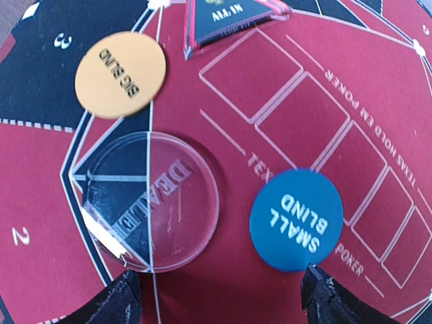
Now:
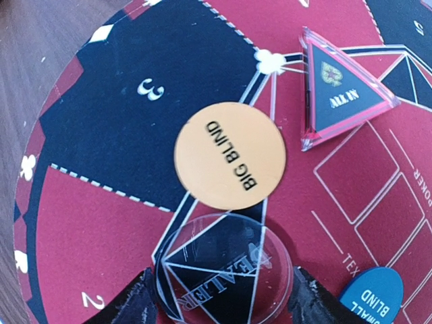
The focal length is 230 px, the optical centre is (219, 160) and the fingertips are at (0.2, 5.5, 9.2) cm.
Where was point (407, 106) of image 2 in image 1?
[309, 17]
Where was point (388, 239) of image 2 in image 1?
[304, 139]
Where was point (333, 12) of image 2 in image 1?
out of view
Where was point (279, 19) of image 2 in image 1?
out of view
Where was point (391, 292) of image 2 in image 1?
[324, 202]
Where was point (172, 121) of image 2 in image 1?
[76, 59]
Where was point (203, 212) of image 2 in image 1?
[99, 124]
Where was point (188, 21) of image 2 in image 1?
out of view
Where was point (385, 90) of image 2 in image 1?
[275, 2]
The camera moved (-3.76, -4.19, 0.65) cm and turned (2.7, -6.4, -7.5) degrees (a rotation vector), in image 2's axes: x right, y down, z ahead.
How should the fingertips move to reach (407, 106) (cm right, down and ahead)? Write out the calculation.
In image 1: (309, 17)
Lens distortion: too large to triangulate
Estimated depth ≈ 10.8 cm
Right of the camera ≈ 11.9 cm
Down from the camera ≈ -3.4 cm
Offset = (right, down, depth) − fingertips = (11.9, -3.4, 10.8) − (0.2, 5.5, 9.2) = (11.7, -8.9, 1.6) cm
Between the fingers? no
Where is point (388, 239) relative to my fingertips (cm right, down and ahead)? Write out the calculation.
In image 1: (304, 139)
Lens distortion: too large to triangulate
Estimated depth ≈ 9.6 cm
Right of the camera ≈ 9.2 cm
Down from the camera ≈ 4.3 cm
Offset = (right, down, depth) − fingertips = (9.2, 4.3, 9.6) − (0.2, 5.5, 9.2) = (9.0, -1.2, 0.4) cm
Between the fingers? no
